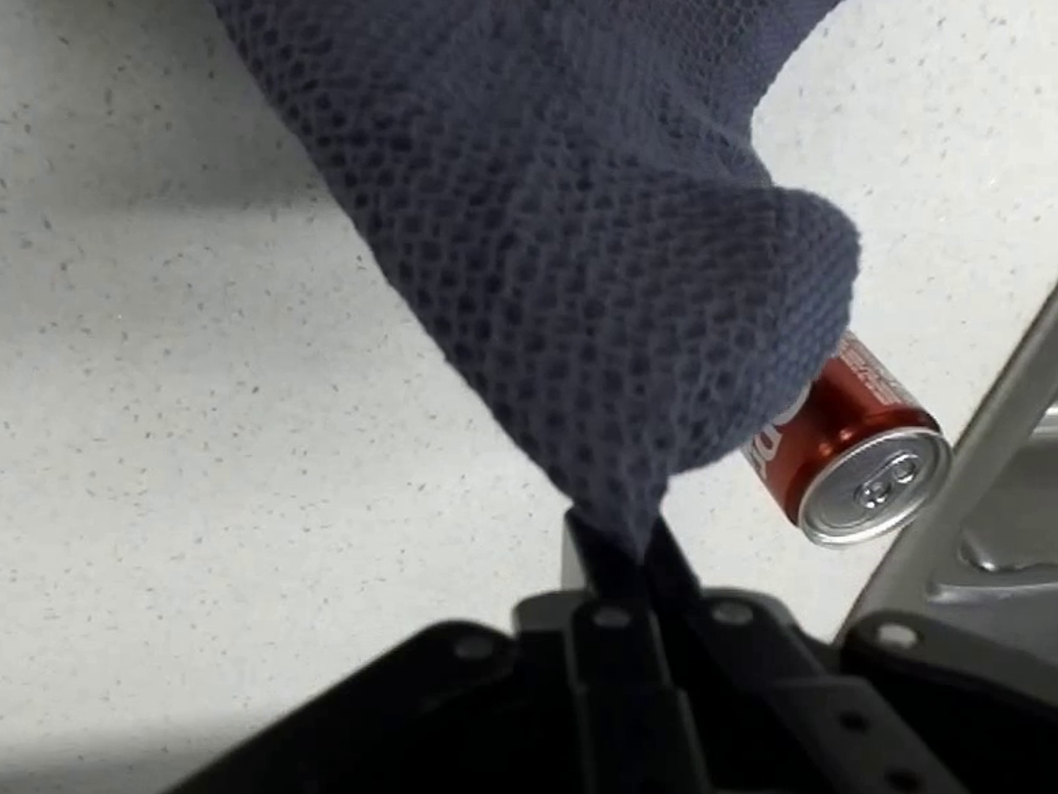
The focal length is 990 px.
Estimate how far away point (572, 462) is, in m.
0.151
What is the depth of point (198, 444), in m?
0.384
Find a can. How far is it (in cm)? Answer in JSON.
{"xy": [853, 452], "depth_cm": 31.7}
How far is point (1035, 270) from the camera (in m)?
0.428
